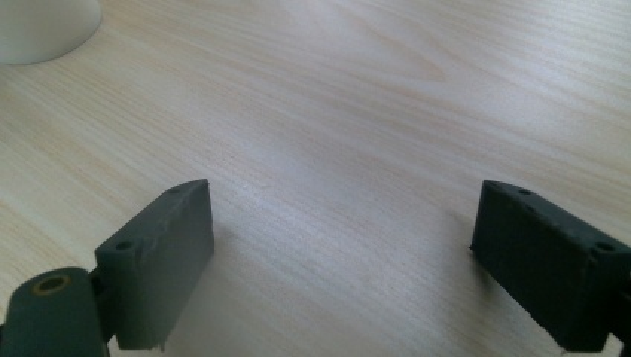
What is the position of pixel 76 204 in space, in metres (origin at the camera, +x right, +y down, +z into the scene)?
(-0.081, 0.009, 0.109)

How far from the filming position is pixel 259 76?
0.14 meters

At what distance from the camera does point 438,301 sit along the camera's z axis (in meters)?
0.10

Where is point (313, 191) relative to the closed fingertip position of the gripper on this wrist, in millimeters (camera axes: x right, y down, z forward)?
(-9, -2, 1)

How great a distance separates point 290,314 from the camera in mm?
93

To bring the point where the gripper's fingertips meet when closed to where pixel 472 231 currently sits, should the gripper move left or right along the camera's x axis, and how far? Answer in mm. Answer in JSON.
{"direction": "right", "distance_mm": 44}

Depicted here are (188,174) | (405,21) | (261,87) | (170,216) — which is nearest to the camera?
(170,216)

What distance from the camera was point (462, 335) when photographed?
91mm

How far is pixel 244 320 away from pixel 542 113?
13.6 cm

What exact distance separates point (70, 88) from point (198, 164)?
0.07 metres

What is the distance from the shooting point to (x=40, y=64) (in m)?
0.14

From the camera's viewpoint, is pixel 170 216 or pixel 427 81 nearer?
pixel 170 216

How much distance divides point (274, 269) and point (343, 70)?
3.57 inches

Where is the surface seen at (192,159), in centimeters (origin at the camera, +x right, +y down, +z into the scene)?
(-4.5, -0.7, 11.9)

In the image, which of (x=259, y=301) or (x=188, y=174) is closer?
(x=259, y=301)

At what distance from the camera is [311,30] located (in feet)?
0.51

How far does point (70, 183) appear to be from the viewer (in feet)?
0.37

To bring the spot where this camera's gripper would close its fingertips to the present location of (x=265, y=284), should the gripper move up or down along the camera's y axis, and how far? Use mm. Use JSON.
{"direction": "down", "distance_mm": 26}

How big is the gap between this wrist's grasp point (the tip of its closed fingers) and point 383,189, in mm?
16

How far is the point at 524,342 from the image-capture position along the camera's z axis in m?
0.09

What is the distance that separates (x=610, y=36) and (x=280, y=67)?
0.507 ft

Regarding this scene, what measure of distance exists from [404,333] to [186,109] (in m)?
0.11

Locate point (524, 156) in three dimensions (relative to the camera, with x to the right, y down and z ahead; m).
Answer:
(0.079, -0.008, 0.121)

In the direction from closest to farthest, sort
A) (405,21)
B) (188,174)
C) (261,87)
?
1. (188,174)
2. (261,87)
3. (405,21)

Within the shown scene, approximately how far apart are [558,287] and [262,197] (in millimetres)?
84

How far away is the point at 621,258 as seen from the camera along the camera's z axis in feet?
0.18

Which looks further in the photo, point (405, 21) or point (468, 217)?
point (405, 21)
